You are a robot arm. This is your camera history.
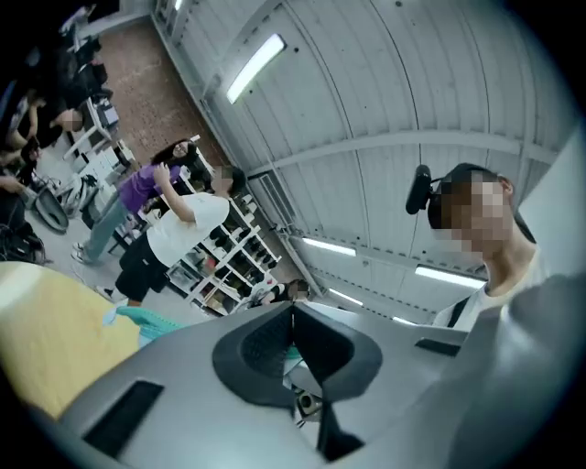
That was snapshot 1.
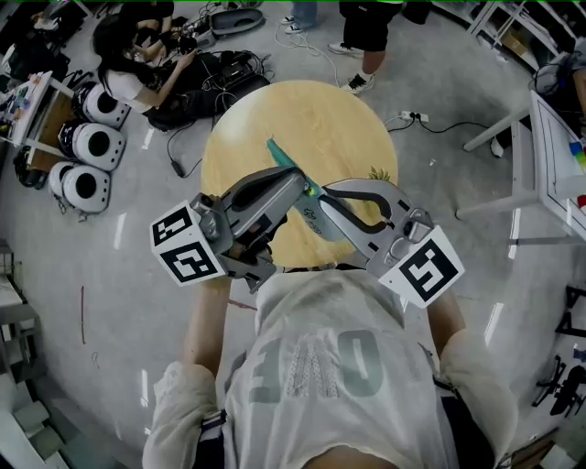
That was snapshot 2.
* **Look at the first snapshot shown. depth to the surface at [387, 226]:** 6 feet
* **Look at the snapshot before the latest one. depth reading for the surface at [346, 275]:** 13 feet
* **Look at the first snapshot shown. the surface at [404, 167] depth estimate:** 4 feet
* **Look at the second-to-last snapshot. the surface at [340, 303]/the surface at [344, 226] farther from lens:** the surface at [340, 303]
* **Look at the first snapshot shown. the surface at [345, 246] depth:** 8 feet
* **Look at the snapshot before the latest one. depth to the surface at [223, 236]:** 8 feet
